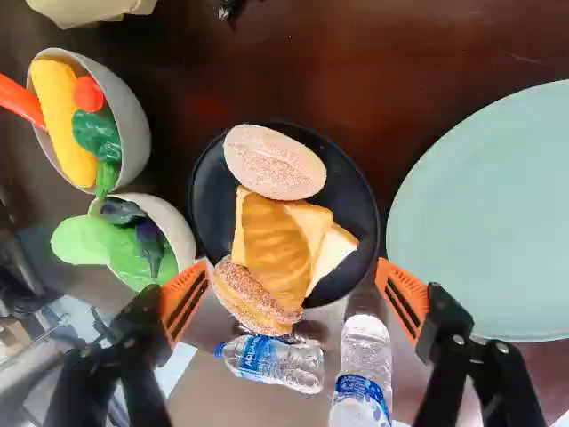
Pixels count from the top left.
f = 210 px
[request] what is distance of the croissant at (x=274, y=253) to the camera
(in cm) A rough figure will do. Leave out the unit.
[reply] 20
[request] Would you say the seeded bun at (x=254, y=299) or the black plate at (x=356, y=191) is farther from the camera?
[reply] seeded bun
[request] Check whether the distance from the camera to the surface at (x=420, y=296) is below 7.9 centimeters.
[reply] No.
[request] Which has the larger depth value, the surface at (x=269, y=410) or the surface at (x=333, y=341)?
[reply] surface at (x=269, y=410)
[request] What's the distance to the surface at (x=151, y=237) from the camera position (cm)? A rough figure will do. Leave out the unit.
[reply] 25
